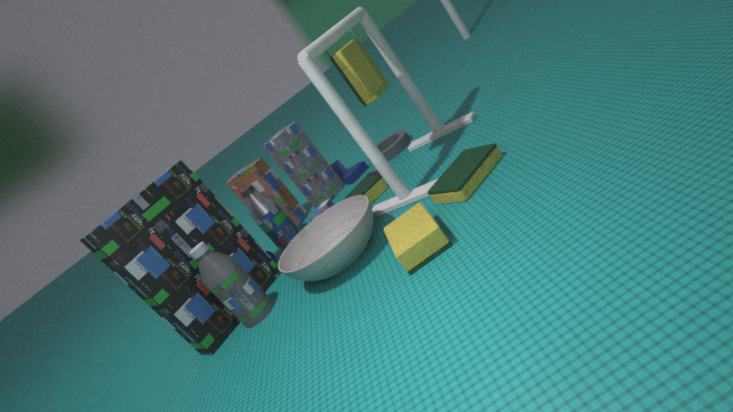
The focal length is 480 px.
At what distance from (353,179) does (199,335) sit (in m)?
0.495

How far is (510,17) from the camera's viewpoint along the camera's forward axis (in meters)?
1.537

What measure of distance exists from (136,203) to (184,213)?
81 mm

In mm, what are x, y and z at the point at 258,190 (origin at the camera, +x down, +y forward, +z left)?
(-37, 1124, 250)

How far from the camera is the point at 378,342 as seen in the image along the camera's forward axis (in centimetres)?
56.2

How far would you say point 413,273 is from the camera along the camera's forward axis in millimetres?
638

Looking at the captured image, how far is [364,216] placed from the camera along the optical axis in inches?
29.45

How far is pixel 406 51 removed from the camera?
243.0 centimetres

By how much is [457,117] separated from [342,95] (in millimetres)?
1655

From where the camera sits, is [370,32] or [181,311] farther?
[370,32]

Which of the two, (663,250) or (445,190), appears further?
(445,190)

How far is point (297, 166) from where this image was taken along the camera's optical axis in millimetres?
1114

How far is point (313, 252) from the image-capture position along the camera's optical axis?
2.857ft

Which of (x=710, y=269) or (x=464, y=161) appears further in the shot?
(x=464, y=161)

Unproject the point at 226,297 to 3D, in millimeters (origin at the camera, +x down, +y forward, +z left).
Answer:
(152, 804, 233)

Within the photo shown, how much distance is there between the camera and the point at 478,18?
1.902 m

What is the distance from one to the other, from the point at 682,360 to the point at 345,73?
636 millimetres

